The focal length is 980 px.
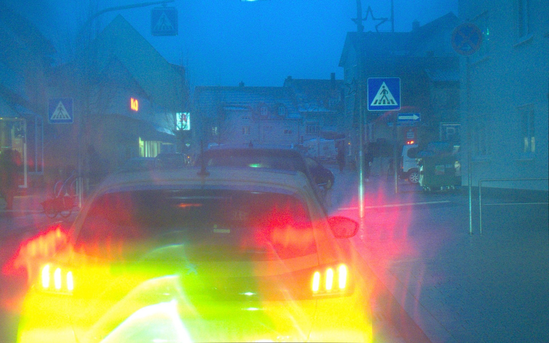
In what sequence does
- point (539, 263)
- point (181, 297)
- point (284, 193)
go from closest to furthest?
point (181, 297)
point (284, 193)
point (539, 263)

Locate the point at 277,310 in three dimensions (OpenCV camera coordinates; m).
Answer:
(0.02, 0.62, 4.25)

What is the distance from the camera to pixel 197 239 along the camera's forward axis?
15.2ft

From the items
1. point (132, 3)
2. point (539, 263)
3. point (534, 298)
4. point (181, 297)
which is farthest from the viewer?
point (132, 3)

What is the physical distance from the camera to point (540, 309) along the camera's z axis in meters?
9.04

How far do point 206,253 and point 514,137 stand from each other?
2122cm

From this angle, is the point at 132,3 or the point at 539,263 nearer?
the point at 539,263

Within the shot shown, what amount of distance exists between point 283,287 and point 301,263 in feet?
0.65

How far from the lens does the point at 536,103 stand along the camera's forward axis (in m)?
22.8

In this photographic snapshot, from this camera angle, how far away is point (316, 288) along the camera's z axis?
439cm

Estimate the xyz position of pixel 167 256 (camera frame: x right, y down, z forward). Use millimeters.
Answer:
(-472, 397, 4415)

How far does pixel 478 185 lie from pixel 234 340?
81.8ft

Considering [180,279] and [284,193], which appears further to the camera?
[284,193]

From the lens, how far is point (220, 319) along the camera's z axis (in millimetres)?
4225

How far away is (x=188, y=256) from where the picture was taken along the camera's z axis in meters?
4.36

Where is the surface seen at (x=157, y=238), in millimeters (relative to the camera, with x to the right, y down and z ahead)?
(-527, 320, 4473)

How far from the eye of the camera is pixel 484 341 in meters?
7.87

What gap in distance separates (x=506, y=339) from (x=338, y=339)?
387 cm

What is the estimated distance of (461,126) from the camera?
3450cm

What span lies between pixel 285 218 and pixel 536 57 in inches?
757

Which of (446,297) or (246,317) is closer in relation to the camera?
(246,317)

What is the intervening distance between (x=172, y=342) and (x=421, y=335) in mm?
4293

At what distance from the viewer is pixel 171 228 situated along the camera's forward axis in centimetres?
466
